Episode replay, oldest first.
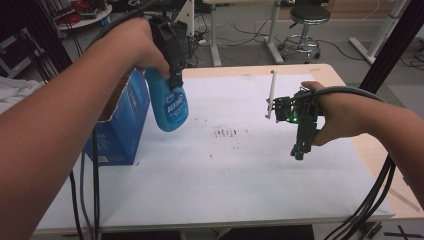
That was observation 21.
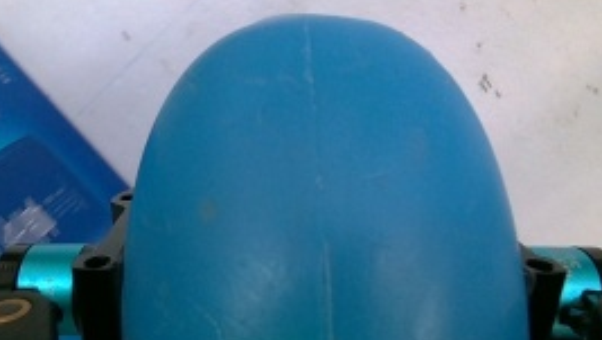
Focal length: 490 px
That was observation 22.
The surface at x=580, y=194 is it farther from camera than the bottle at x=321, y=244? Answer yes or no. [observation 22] yes
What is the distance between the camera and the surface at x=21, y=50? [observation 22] 263 millimeters
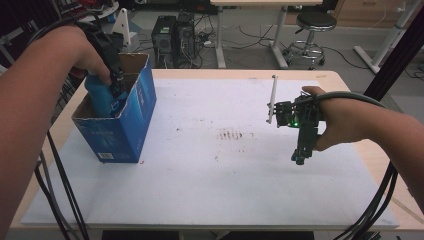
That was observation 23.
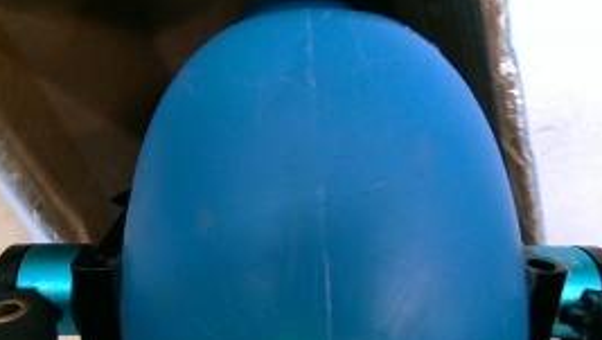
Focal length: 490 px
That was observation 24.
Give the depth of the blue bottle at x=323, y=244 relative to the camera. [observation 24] 65 millimeters
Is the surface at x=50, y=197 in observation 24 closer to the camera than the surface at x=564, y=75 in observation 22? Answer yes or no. yes
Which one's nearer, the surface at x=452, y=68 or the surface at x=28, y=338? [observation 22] the surface at x=28, y=338
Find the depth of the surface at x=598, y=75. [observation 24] 276 millimeters
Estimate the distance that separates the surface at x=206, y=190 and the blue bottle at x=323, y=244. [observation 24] 18 millimeters
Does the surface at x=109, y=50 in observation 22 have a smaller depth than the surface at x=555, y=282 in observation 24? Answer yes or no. no
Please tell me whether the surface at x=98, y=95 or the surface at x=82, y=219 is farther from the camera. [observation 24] the surface at x=98, y=95
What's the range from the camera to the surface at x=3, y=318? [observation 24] 65 millimeters
